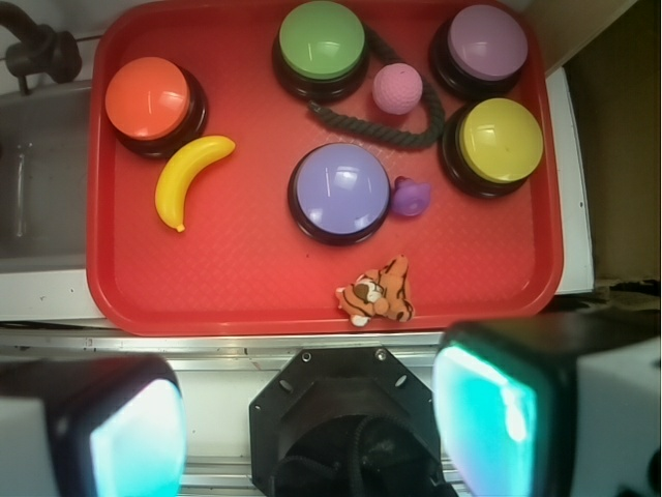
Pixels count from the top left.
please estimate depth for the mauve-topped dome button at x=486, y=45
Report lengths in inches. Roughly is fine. In camera coordinates, the mauve-topped dome button at x=486, y=45 has a depth of 11 in.
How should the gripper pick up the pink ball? Close the fingers gently around its middle so it doesn't roll away.
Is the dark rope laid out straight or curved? Curved into a loop
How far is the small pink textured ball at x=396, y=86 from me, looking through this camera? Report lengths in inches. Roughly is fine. The small pink textured ball at x=396, y=86 is at a depth of 10 in.
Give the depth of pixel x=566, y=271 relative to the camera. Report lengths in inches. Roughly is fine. Looking through the camera, pixel x=566, y=271 is about 12 in away.
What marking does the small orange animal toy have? Dark stripes
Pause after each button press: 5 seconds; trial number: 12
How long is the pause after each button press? 5 seconds
